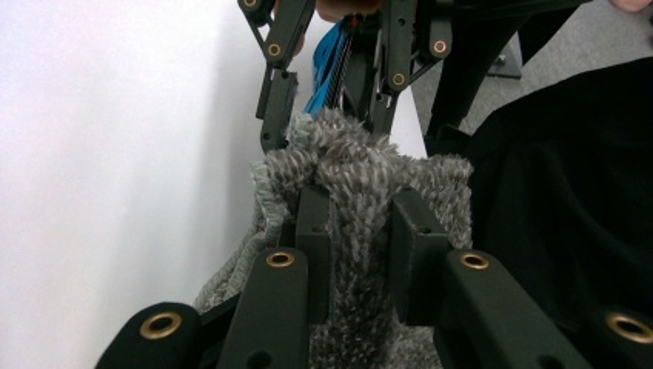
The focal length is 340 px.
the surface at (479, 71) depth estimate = 46.3 centimeters.
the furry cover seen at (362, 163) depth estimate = 9.2 centimeters.
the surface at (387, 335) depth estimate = 9.6 centimeters.
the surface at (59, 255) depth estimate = 20.4 centimeters.
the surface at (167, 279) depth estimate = 20.6 centimeters.
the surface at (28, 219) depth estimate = 21.2 centimeters.
